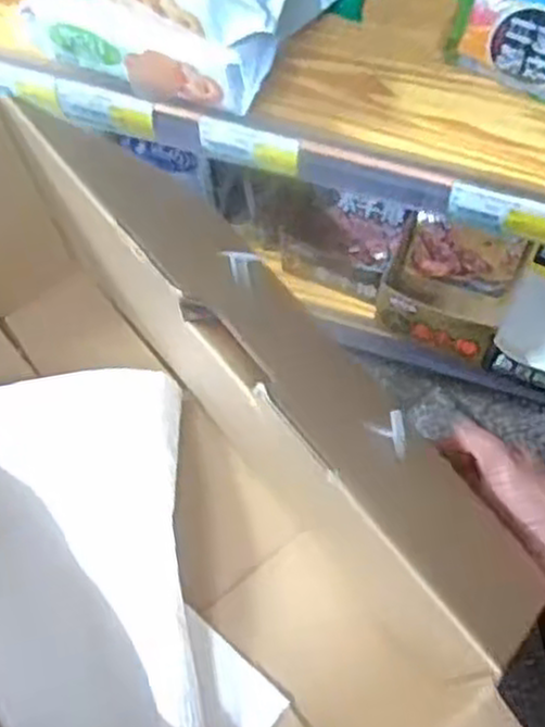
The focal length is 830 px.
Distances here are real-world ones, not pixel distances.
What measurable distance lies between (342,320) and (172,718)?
1.608 ft

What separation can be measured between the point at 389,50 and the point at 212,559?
1.353ft

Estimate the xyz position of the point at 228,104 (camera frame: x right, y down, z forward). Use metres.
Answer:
(-0.030, -0.183, 0.596)

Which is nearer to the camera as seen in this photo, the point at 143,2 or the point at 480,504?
the point at 480,504

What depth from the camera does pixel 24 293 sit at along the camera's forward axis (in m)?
0.560

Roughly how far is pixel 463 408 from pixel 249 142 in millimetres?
435

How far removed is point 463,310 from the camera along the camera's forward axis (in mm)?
864

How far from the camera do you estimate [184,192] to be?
0.517 meters

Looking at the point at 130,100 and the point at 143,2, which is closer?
the point at 143,2

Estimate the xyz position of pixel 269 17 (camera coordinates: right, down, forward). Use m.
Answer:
(-0.001, -0.218, 0.531)

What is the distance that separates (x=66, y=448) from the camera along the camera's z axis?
490 millimetres

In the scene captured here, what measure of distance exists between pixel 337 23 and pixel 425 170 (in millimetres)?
141

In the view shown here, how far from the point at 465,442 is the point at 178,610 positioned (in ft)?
0.658

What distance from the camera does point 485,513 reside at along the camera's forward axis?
482 millimetres

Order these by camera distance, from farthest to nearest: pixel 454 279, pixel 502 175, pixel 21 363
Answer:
pixel 454 279 → pixel 502 175 → pixel 21 363

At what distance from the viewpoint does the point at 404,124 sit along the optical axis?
2.057 feet

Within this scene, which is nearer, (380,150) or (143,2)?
(143,2)

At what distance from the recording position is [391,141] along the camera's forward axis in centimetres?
62.3

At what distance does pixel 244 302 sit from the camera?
0.465 meters

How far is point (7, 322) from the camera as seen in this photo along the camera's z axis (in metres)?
0.557

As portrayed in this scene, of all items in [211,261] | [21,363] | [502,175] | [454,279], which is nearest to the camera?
[211,261]

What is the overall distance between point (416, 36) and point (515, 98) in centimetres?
9.5

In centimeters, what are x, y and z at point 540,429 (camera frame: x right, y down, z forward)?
(29.8, 7.4, 91.1)
